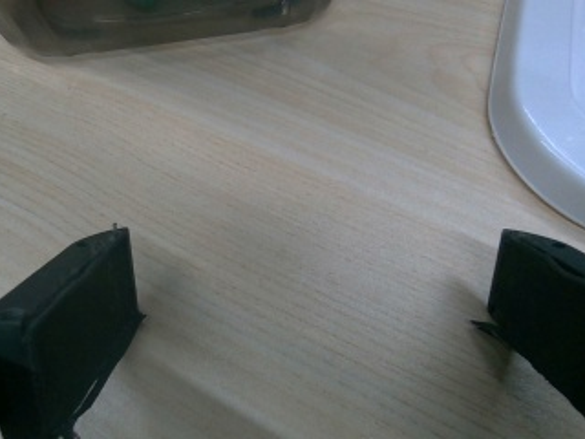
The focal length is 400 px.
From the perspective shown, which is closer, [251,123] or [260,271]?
[260,271]

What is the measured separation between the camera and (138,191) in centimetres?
11.4

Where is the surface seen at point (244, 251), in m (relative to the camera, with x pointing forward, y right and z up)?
(0.106, -0.013, -0.009)

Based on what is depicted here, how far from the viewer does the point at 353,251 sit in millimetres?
108

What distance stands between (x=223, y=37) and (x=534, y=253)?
123 mm

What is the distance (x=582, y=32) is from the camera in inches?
5.38

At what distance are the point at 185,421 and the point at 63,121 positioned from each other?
0.099 m

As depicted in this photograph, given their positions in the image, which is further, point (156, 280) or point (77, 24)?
point (77, 24)

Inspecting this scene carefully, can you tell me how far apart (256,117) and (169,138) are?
0.094ft

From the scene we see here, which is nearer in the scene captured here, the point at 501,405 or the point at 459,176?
the point at 501,405

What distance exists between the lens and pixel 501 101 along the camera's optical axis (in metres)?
0.125

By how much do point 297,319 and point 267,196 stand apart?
0.036m

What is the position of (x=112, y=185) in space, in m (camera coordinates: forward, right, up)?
(0.114, -0.053, 0.010)

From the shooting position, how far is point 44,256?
10.3 centimetres

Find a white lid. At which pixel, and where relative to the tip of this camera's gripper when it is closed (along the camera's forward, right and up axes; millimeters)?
(565, 117), offset (2, 73, 37)

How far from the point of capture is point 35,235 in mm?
106

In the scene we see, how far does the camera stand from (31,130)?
0.122 metres

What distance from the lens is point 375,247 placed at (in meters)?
0.108
